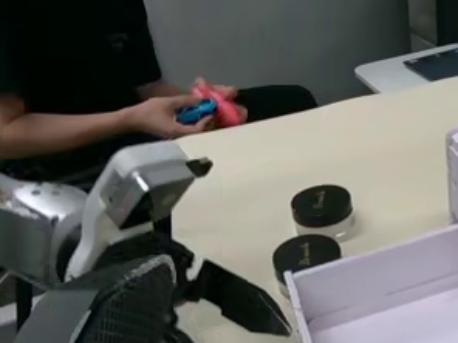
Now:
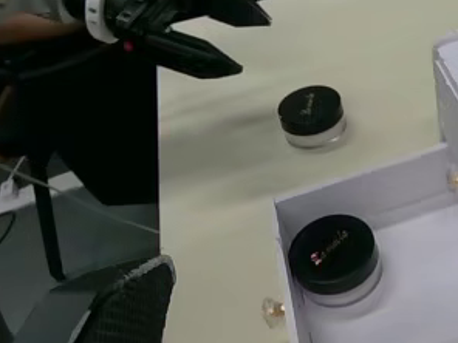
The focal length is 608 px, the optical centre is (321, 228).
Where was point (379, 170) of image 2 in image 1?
[396, 248]
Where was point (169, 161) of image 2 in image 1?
hidden
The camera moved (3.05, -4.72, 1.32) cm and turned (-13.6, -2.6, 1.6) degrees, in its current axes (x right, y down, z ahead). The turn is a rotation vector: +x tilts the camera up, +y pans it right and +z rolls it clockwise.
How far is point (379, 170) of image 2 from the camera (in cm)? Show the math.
Same point in image 1: (396, 248)
Lens distortion: small
Without the rotation = (396, 248) rotated by (13.6, 2.6, -1.6) degrees = (425, 99)
Shift in y = 99 - 170 = -71 px
Pixels from centre = 99 - 228 = -129 px
Depth = (focal length * move down - pixels from centre * move ahead) / shift = (608 * (-4.72) - (-129) * 1.32) / (-71) = (-2869.76 - (-170.28)) / (-71) = -2699.48 / (-71) = 38.0 cm
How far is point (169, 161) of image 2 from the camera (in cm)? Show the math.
Same point in image 1: hidden, so can't triangulate
Estimated depth ~ 51.8 cm
